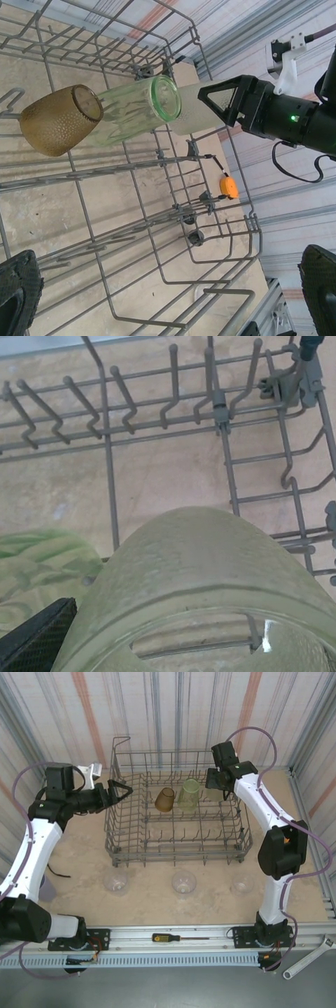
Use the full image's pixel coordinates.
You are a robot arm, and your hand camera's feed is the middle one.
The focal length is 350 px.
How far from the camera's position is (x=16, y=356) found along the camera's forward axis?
1.170 feet

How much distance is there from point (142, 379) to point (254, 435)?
114 millimetres

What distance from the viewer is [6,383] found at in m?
0.34

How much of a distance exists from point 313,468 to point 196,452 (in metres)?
0.10

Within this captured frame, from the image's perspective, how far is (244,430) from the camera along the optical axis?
0.988 feet

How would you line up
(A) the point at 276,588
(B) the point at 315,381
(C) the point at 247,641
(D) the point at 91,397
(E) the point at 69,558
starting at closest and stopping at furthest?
(A) the point at 276,588 → (B) the point at 315,381 → (C) the point at 247,641 → (E) the point at 69,558 → (D) the point at 91,397

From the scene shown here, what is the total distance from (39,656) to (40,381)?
0.31 metres

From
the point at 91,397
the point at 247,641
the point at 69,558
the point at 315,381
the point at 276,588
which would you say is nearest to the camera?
the point at 276,588

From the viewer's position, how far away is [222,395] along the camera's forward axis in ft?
0.87

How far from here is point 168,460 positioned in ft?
1.00

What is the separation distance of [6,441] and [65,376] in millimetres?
79

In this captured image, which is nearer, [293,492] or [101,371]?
[293,492]

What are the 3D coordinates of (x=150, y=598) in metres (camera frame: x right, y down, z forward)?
(-0.003, 0.019, 0.070)

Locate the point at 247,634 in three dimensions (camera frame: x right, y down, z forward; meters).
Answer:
(0.062, 0.101, 0.268)

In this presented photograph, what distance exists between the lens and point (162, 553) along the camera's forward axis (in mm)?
90

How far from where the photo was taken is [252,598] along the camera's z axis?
0.07 m

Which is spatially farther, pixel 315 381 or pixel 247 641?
pixel 247 641

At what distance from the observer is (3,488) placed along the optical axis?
32.3 centimetres

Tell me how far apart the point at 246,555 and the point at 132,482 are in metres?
0.23

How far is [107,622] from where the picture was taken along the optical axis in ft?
0.23

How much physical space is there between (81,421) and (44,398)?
0.04 m

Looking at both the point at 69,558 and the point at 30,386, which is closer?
the point at 69,558

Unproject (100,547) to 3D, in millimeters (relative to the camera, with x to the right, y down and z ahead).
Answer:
(-55, 36, 299)
